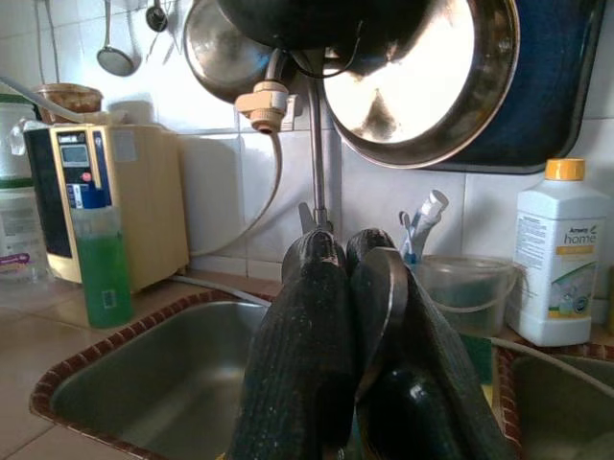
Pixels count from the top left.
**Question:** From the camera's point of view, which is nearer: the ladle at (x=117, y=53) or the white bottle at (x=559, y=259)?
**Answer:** The white bottle.

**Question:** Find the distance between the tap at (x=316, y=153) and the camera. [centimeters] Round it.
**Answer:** 61 centimeters.

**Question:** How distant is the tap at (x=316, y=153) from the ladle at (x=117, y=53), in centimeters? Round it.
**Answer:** 46 centimeters.

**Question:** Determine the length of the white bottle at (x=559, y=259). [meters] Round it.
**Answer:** 0.22 meters.

